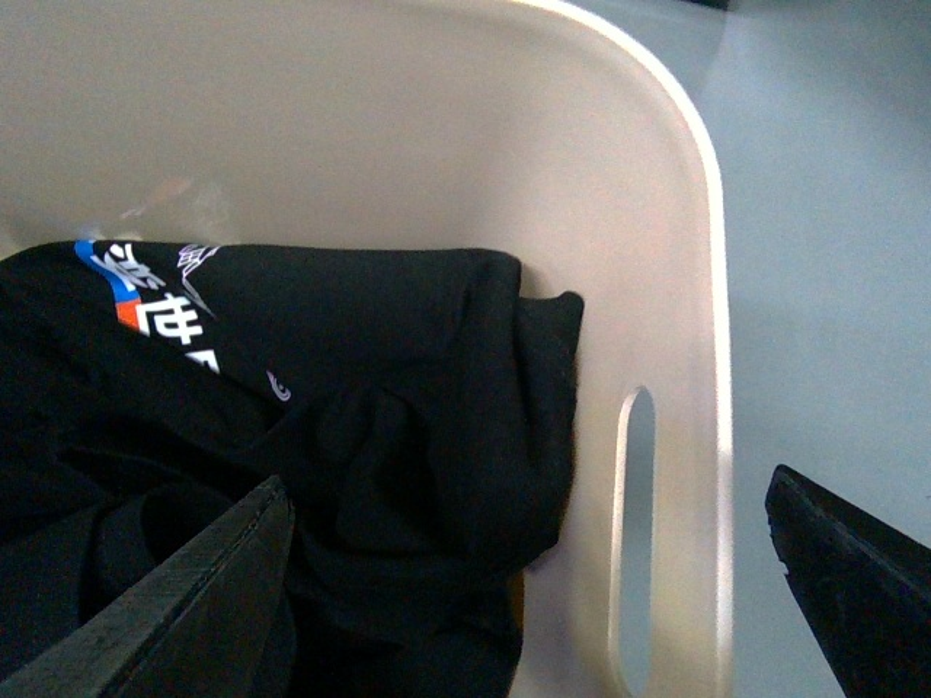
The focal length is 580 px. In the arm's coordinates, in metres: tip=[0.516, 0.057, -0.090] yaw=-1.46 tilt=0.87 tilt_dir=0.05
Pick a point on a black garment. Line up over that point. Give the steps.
Black garment: at (362, 420)
Spot straight below the gripper: (460, 524)
Error right in the picture ≈ -0.043 m
Error up in the picture ≈ 0.050 m
Picture right, in the arm's axes = (cos(yaw), sin(yaw)) = (cos(-1.46), sin(-1.46)) = (0.111, -0.994)
Picture up, in the arm's axes = (-sin(yaw), cos(yaw)) = (0.994, 0.111)
Move = error right × picture right + error up × picture up = -0.043 × (0.111, -0.994) + 0.050 × (0.994, 0.111) = (0.045, 0.048) m
New position = tip + move = (0.516, 0.057) + (0.045, 0.048) = (0.561, 0.105) m
Length of the move = √(0.045² + 0.048²) = 0.066 m
Lined up to begin with (within 0.02 m)? 0.066 ≥ 0.02, so no
